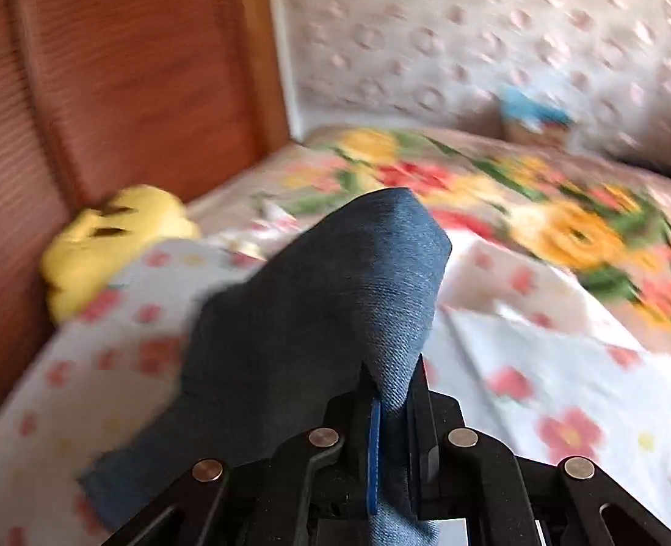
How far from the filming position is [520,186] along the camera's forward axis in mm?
985

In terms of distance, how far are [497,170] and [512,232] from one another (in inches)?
12.17

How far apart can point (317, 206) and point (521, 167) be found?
654 mm

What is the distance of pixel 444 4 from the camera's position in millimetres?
1388

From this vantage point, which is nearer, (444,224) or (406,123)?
(444,224)

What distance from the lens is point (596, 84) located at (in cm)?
127.8

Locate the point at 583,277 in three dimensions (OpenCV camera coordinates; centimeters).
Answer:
(53.7, 1.0, 69.4)

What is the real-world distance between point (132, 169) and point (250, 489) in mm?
1003

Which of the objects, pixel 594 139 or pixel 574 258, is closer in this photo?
pixel 574 258

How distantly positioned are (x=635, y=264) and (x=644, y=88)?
3.862 ft

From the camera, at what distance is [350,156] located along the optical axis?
1.182 metres

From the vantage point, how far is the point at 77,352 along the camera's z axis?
0.372 metres

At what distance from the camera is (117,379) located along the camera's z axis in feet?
1.105

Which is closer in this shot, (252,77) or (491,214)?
(491,214)

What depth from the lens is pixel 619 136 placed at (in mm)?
1344

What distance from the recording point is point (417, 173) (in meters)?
1.093

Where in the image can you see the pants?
[333, 317]

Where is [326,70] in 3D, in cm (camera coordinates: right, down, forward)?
(-8.2, -111.3, 187.4)
